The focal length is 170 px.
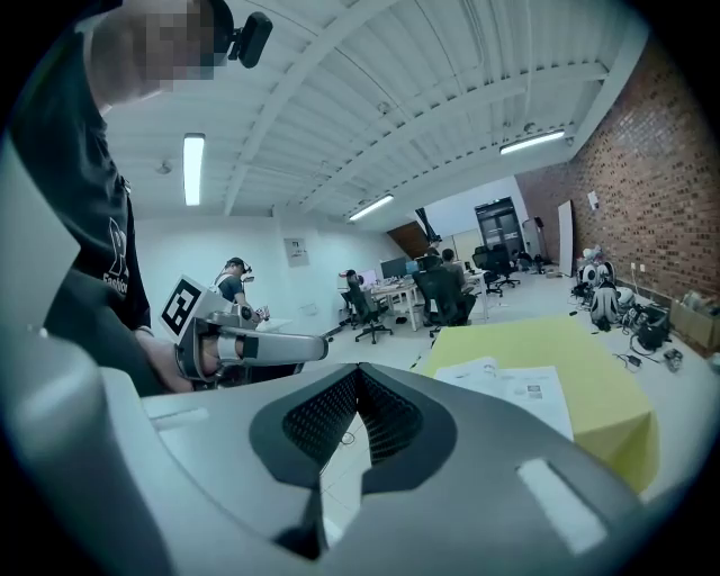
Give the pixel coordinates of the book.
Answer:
(513, 386)

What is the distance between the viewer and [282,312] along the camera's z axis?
9.632 ft

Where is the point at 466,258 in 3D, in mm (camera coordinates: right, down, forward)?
(3552, -797, 5182)

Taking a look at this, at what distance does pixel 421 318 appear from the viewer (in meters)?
2.89

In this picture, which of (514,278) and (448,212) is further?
(448,212)

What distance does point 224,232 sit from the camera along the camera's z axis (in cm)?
245.1

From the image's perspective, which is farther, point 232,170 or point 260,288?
point 260,288

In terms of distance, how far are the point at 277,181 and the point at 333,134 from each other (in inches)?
49.53

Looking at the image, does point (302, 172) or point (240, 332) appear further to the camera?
point (302, 172)

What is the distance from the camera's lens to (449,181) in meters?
3.25

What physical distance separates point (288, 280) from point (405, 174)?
316.8 centimetres

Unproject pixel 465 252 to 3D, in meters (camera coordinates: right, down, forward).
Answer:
(3.533, -0.992, 5.207)

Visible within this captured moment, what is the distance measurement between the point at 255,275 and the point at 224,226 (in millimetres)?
1051

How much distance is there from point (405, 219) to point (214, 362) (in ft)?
17.64

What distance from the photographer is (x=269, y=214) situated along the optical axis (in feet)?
10.34

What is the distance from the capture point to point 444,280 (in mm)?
1766

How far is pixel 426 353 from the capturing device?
1.91 metres

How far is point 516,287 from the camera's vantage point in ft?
10.44
